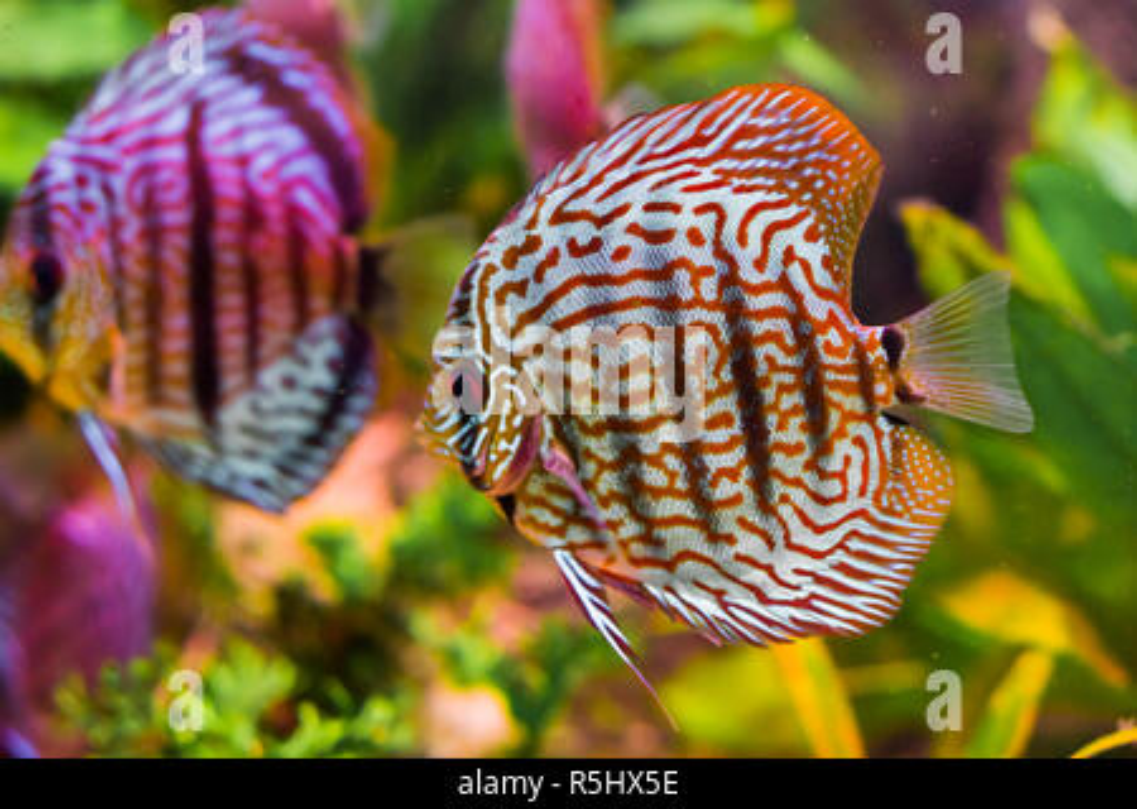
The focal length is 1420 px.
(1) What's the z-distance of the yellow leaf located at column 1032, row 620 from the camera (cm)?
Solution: About 37.2 cm.
